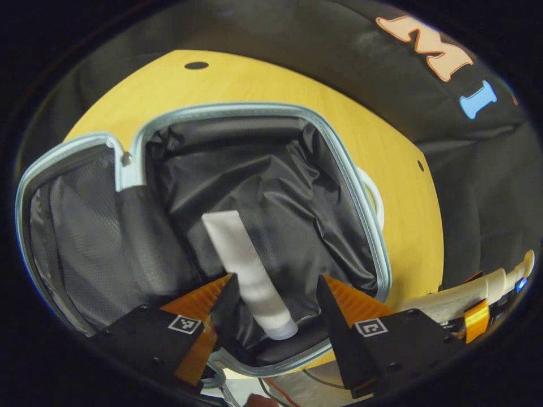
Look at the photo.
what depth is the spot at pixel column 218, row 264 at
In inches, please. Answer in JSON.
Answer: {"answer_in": 6.7}
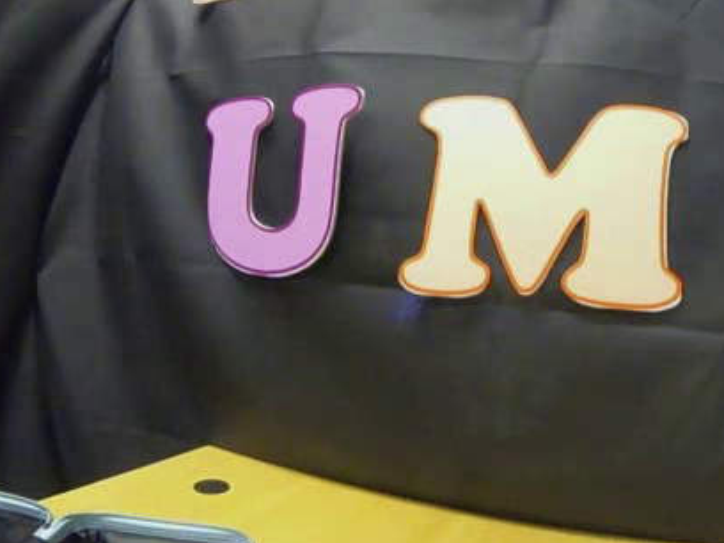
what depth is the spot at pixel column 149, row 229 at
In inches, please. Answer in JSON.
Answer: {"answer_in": 40.5}
